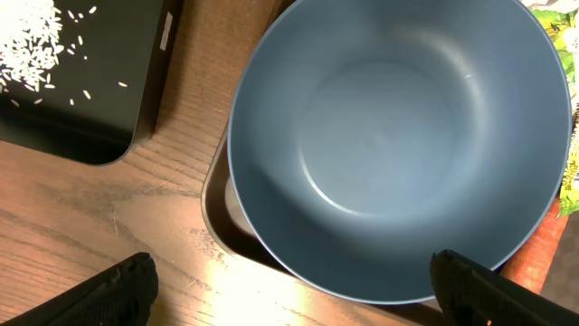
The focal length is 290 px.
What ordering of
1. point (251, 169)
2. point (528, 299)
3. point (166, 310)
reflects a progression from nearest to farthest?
point (528, 299)
point (251, 169)
point (166, 310)

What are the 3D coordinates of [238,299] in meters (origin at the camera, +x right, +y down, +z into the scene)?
(-0.044, 0.112, 0.242)

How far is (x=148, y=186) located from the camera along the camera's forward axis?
22.4 cm

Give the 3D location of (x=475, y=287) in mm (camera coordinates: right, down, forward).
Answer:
(45, 30, 70)

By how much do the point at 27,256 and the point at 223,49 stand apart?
0.23m

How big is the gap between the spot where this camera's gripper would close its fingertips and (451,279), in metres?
0.05

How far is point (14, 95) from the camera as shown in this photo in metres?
0.21

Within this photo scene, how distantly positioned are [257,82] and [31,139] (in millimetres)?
161

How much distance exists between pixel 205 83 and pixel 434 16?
0.516 feet

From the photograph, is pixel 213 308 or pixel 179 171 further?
pixel 213 308

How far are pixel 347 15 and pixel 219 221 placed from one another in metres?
0.17

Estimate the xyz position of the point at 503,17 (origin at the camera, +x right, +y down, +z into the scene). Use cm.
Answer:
(11.9, -8.2, 16.4)

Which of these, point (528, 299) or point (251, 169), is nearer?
point (528, 299)

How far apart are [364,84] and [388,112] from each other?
0.03 m

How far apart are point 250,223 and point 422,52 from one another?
6.29 inches

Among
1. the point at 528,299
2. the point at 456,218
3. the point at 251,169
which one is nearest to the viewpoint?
the point at 528,299

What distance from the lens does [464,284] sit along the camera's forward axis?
0.245 feet

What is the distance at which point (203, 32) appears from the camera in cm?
20.4

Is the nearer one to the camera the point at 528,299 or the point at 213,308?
the point at 528,299

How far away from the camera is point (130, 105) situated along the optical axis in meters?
0.21

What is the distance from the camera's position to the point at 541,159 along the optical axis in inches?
7.05

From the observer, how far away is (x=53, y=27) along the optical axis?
0.20 metres

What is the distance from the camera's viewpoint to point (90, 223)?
0.23m

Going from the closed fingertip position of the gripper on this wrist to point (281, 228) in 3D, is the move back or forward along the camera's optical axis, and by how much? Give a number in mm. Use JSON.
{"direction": "forward", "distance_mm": 99}

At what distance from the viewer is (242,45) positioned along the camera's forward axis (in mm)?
207

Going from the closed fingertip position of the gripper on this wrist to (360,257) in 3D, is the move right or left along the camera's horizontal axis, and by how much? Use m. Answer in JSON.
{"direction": "right", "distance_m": 0.050}

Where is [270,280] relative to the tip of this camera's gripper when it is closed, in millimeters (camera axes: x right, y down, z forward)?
(-17, 61, 144)
